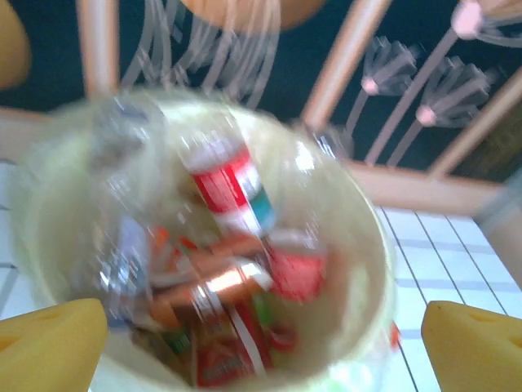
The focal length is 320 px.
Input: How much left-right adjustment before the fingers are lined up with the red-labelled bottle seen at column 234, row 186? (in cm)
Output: left 2.6 centimeters
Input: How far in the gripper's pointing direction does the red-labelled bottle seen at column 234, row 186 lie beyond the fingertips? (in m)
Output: 0.208 meters
